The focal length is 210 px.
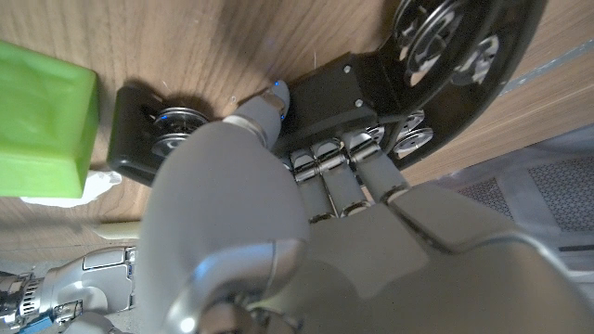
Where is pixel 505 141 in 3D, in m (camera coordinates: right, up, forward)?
(0.329, 0.044, 0.318)

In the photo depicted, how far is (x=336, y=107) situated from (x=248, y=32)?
2.35 inches

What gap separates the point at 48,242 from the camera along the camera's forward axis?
1.342 feet

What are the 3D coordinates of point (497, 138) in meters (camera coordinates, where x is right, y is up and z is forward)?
(0.302, 0.045, 0.303)

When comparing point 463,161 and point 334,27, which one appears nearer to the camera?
point 334,27

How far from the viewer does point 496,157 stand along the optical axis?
382mm

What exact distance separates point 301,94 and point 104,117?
5.55 inches

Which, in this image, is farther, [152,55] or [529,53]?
[529,53]

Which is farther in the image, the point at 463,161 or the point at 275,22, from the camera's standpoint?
the point at 463,161

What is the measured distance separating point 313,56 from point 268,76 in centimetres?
3.1

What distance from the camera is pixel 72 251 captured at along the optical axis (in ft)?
1.698

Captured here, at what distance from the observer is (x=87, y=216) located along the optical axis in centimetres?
32.2

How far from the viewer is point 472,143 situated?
11.96 inches

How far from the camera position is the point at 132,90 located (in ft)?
0.397

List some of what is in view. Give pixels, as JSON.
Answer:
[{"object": "green block", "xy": [42, 121]}]

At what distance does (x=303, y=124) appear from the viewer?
11.4 centimetres

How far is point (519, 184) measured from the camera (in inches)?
13.41

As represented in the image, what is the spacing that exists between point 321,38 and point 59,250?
2.345 ft
